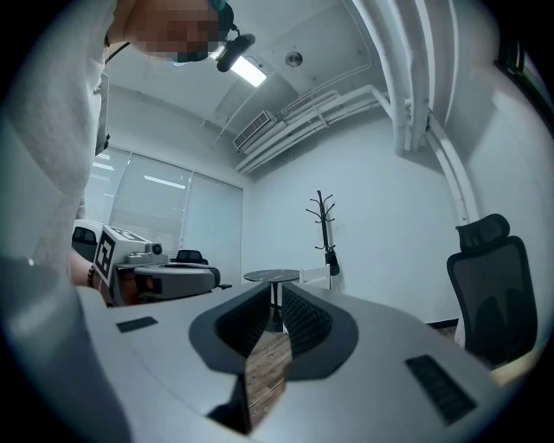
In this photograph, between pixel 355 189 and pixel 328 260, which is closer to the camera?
pixel 328 260

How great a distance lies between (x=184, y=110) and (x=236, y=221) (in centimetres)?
257.5

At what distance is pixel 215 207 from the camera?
7.516ft

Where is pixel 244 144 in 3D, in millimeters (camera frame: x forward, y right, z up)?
(2272, -625, 1399)

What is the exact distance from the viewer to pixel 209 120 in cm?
200.5

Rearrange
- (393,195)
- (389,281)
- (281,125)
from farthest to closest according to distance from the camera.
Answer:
(281,125) > (393,195) > (389,281)

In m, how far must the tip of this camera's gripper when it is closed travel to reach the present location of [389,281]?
1.60

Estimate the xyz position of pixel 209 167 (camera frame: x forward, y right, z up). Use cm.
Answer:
(227.6, -132.2, 96.2)

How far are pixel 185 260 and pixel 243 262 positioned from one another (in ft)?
4.49

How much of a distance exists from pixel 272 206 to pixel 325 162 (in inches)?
46.95

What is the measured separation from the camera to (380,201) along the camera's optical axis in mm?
1240

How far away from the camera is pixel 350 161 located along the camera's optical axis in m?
1.56

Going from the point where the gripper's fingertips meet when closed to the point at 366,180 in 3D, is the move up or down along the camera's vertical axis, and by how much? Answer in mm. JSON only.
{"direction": "up", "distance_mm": 499}

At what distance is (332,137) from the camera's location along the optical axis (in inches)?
70.74

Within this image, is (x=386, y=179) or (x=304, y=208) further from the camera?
(x=304, y=208)

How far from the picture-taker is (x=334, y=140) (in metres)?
1.77

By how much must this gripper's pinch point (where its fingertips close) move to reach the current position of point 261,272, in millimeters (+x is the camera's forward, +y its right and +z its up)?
(1620, -206, -719)

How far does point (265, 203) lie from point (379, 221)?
76.00 inches

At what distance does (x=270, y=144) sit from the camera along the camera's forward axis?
214.8 cm

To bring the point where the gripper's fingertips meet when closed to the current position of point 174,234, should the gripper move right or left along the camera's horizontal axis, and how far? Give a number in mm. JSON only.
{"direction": "left", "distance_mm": 1564}

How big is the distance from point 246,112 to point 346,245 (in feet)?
9.10

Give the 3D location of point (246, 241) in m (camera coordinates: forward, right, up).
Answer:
(2.723, -0.662, -0.536)

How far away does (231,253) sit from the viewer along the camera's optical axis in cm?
241.2

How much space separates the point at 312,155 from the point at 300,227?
121.8cm

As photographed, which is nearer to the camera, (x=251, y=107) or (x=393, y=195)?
(x=393, y=195)

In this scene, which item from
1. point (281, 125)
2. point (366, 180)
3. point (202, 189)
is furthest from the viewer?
point (202, 189)

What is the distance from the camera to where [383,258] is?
111.8 centimetres
